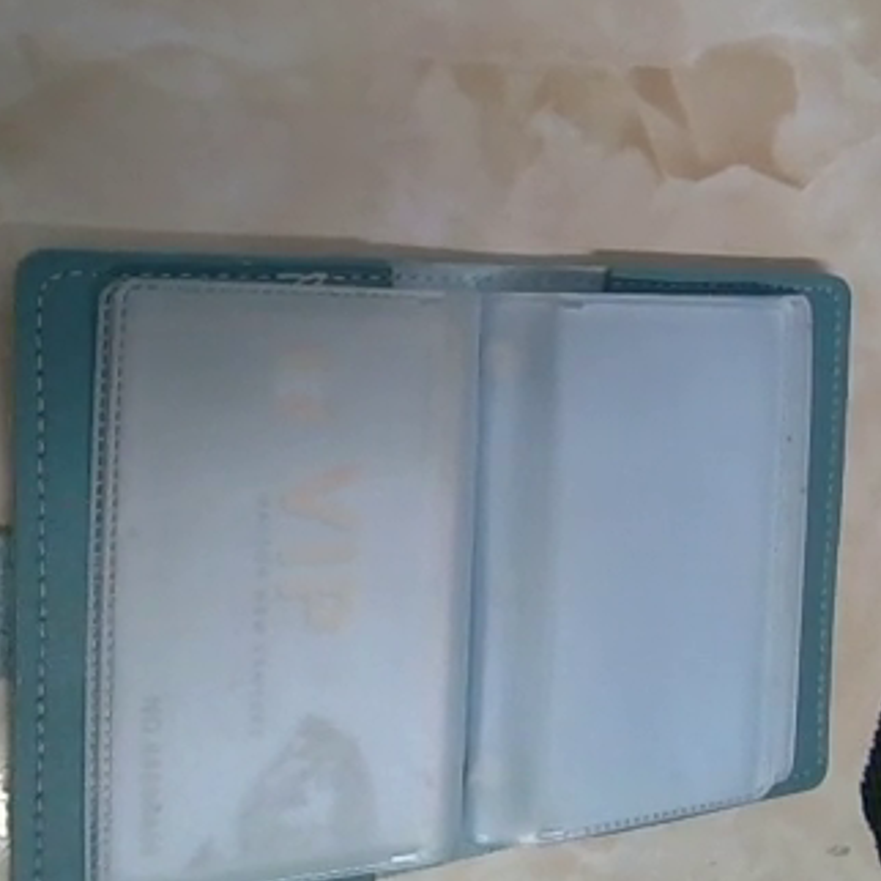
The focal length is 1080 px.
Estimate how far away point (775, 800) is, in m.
0.221
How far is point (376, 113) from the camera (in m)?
0.176
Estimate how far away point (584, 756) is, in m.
0.190
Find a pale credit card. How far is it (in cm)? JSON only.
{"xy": [277, 581], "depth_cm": 16.3}
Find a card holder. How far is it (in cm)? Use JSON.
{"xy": [428, 595], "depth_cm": 17.5}
